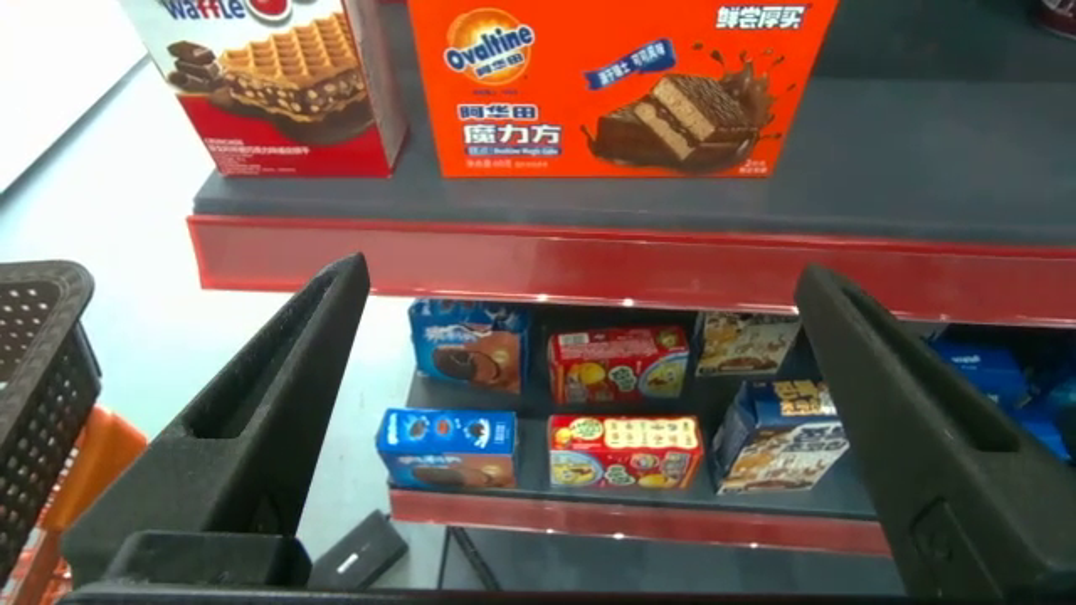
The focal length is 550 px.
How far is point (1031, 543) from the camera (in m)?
0.067
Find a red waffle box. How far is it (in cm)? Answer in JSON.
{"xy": [286, 89], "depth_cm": 22.5}
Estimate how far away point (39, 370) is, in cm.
26.4
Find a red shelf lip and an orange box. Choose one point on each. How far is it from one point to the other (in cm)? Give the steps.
Red shelf lip: at (666, 269), depth ≈ 24.8 cm
Orange box: at (596, 86), depth ≈ 22.9 cm
Difference across the image ≈ 8.2 cm
Depth difference = 24.8 - 22.9 = 1.9 cm
Distance = √(difference across the image² + depth difference²) = √(8.2² + 1.9²) = 8.4 cm
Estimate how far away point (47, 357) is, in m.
0.270
